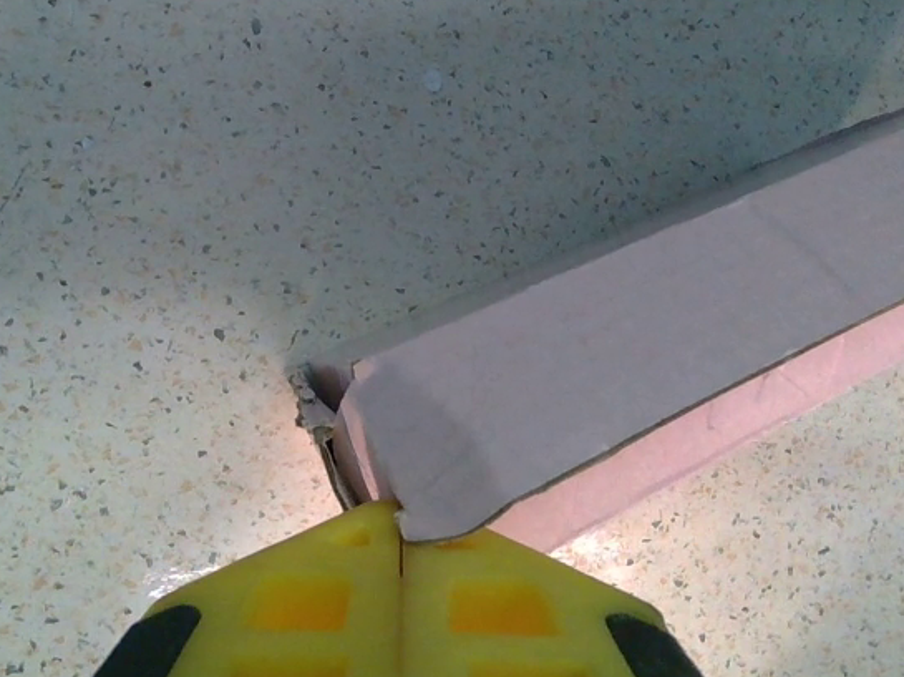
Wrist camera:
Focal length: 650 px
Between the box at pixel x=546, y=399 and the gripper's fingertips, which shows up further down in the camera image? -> the gripper's fingertips
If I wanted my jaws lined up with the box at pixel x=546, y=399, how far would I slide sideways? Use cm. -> right 1.9
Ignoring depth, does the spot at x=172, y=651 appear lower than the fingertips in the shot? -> yes
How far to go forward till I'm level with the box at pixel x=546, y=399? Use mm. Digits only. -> 5
